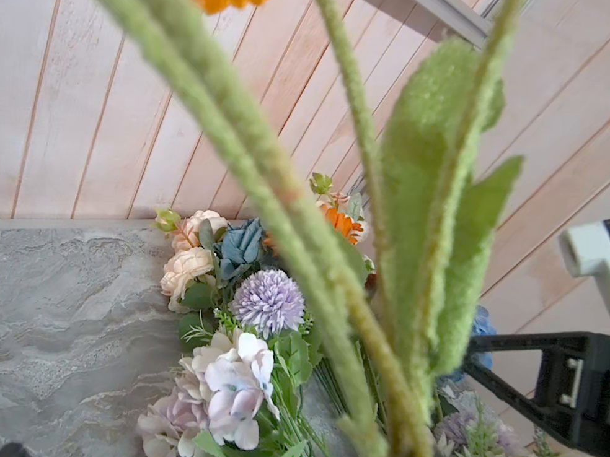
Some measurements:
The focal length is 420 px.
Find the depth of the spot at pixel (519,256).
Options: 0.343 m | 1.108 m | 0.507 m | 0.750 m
0.750 m
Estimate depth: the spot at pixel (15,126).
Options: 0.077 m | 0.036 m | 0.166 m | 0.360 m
0.360 m
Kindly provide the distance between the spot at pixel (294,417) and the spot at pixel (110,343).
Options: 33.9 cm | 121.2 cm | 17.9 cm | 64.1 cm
17.9 cm
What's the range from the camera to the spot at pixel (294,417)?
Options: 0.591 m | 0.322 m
0.322 m
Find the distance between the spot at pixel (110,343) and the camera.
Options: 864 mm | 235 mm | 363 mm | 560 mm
363 mm
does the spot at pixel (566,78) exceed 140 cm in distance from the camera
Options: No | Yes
No
